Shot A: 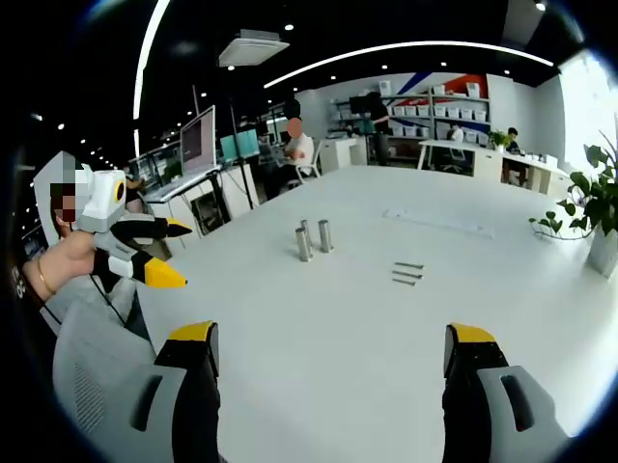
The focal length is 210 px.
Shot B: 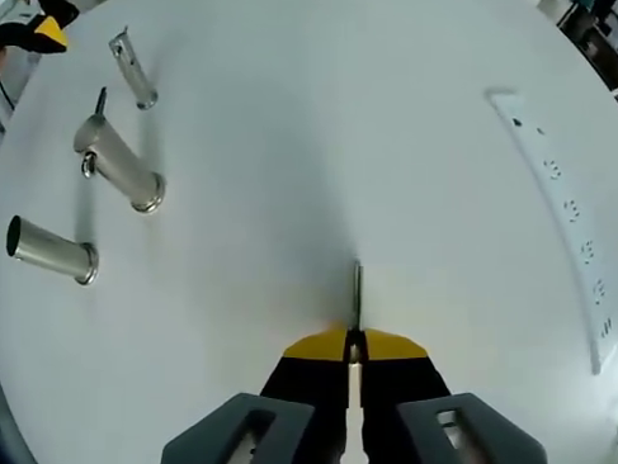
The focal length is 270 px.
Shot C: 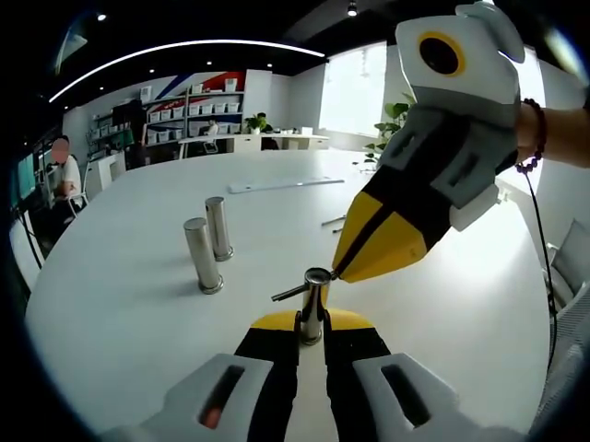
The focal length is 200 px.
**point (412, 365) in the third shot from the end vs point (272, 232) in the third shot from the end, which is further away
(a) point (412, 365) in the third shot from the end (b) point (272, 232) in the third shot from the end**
(b) point (272, 232) in the third shot from the end

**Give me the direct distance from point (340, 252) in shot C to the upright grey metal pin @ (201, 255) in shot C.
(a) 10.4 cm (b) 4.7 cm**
(a) 10.4 cm

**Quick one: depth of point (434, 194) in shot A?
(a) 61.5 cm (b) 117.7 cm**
(a) 61.5 cm

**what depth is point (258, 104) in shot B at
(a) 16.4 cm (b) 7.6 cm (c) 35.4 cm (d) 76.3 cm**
(a) 16.4 cm

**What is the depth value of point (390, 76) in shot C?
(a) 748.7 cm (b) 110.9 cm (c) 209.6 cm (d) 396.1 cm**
(c) 209.6 cm

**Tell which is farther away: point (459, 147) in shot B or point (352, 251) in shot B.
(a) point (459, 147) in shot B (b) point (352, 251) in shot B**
(a) point (459, 147) in shot B

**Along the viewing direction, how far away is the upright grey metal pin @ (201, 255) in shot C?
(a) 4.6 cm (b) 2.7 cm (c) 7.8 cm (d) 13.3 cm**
(d) 13.3 cm

